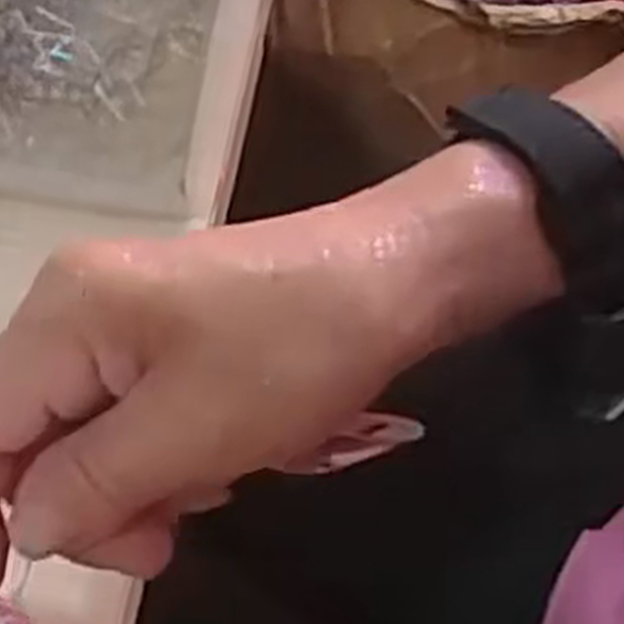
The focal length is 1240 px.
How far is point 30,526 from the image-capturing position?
0.902 ft

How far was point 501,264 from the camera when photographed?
0.291 m

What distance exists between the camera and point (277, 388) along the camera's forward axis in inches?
10.32

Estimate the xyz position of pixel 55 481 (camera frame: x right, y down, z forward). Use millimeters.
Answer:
(-55, 36, 271)

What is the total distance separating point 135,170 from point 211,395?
15.2 centimetres

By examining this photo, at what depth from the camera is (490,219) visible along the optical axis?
0.940 ft

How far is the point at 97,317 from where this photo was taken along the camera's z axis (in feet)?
0.842

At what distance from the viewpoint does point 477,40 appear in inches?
20.87

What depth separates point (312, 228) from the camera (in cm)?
28.8

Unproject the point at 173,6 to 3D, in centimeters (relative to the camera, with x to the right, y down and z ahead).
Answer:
(-4.7, -10.3, 41.0)

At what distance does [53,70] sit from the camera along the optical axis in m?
0.397

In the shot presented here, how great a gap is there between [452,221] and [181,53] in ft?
0.520

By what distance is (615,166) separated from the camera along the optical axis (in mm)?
301

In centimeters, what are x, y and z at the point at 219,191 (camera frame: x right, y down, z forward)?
(-3.0, -3.8, 39.3)
